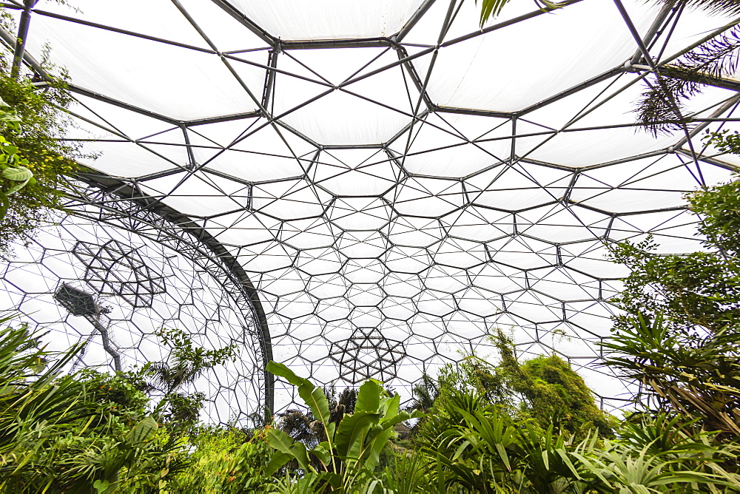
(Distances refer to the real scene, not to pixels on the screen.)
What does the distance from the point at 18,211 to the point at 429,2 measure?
10709 mm

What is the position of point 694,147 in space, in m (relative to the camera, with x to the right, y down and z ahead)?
(11.83, -3.63, 11.02)

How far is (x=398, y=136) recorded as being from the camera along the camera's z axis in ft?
41.9

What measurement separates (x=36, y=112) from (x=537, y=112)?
14.1 meters

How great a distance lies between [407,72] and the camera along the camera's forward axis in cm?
984

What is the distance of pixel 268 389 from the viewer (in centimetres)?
3581

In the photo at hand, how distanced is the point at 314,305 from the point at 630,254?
2585 centimetres

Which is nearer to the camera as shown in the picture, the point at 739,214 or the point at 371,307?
the point at 739,214

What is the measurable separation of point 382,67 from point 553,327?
25.8 m

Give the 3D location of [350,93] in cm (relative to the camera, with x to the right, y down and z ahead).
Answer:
(-69, -540, 1062)

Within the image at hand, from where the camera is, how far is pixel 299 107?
1130 cm

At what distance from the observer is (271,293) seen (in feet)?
91.5

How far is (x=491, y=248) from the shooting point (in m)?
21.0

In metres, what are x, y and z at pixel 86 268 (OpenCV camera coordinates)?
(-19.87, 1.48, 21.16)

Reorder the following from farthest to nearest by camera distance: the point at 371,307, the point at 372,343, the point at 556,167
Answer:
the point at 372,343 > the point at 371,307 > the point at 556,167

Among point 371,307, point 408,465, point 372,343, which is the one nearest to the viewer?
point 408,465

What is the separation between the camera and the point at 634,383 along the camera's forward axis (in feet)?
16.2

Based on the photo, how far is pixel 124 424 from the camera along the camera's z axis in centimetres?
725

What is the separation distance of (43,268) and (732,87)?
3408cm

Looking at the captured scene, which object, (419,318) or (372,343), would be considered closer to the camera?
(419,318)

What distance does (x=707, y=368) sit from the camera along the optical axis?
13.1 feet

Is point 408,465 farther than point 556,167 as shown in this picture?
No

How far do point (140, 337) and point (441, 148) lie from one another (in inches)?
1004
